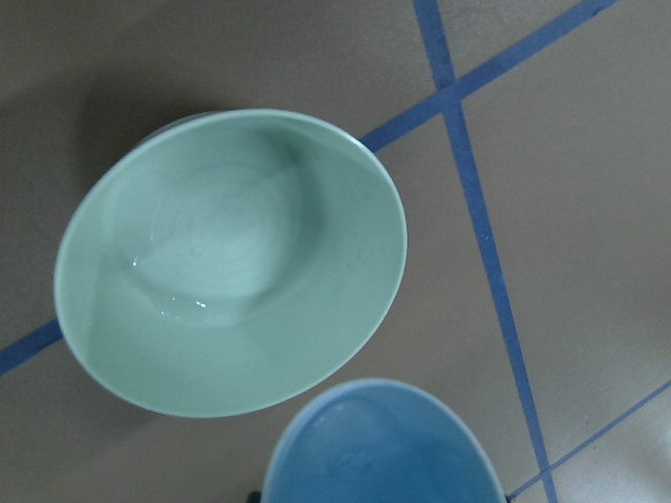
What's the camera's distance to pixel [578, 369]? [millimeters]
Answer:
375 mm
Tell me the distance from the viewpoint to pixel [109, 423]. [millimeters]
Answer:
224 mm
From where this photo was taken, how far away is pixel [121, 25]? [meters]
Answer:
0.151 m
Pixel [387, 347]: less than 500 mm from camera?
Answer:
Yes
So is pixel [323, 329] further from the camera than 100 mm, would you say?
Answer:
Yes
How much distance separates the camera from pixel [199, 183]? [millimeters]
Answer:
183 mm
